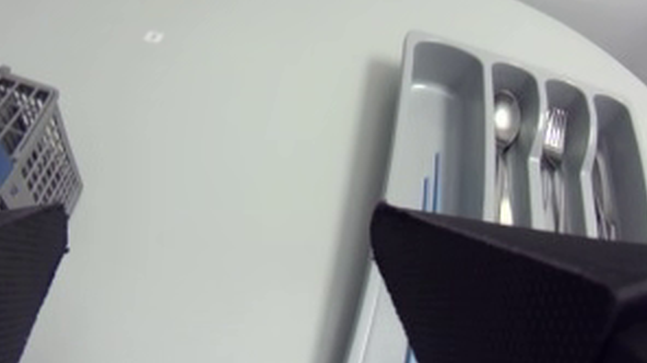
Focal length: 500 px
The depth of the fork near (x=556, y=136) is 19.5 inches.
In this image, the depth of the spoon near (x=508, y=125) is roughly 19.3 inches.
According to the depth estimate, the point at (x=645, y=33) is 27.7 inches from the camera.
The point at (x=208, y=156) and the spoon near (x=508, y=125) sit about 11.8 inches from each other.
